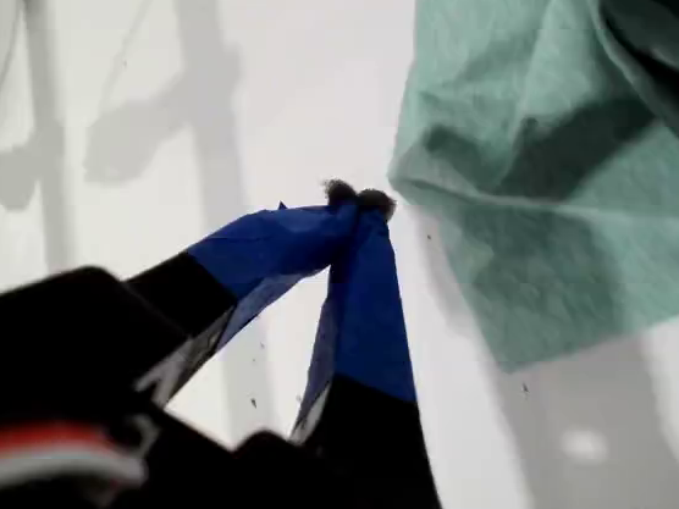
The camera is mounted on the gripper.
For pixel 666,499 and pixel 64,83, which is farther from the camera?
pixel 64,83
Tell me whether pixel 468,131 is closer to the camera than pixel 122,44. Yes or no?
yes
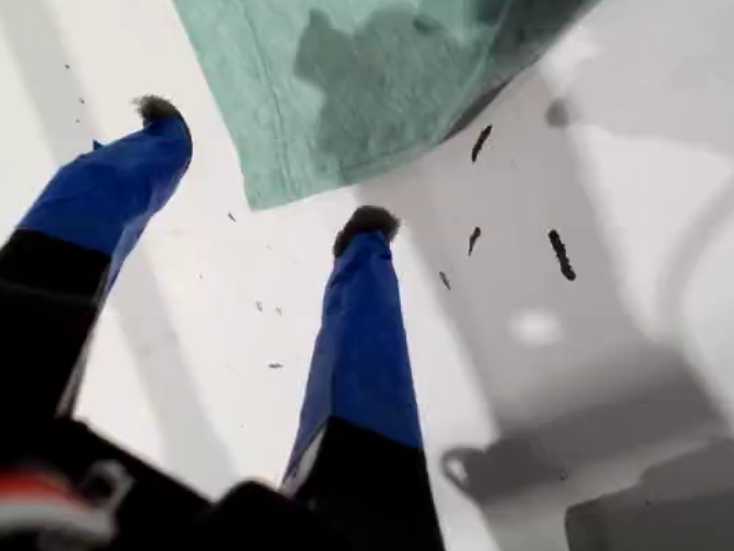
For pixel 532,508 and pixel 533,207, which is farther from the camera?
pixel 532,508
Tell me whether pixel 696,128 is closer to the camera than pixel 540,506. Yes or no?
yes
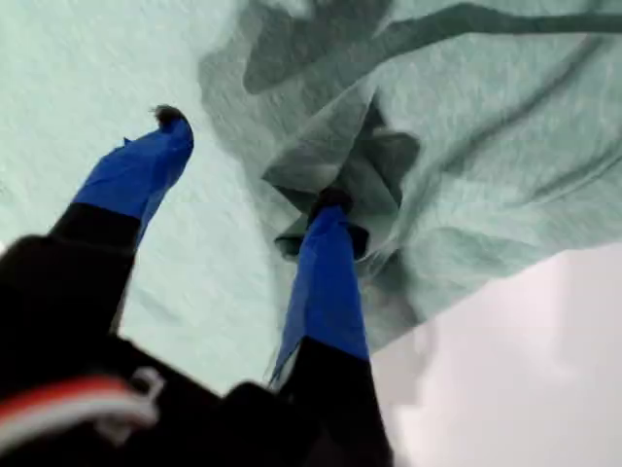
For pixel 45,91 and pixel 454,425, which is farther from the camera?
pixel 454,425
Tell me whether pixel 23,119 is closer to the camera than pixel 159,302. Yes or no?
yes
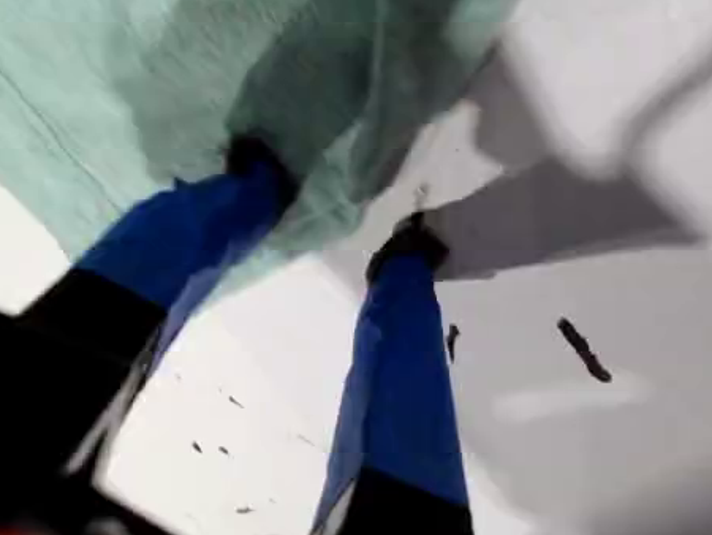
For pixel 329,95 and pixel 274,507, which is farther from the camera?
pixel 274,507
Tell me whether pixel 499,469 is closer to the camera than pixel 641,382. Yes or no?
no
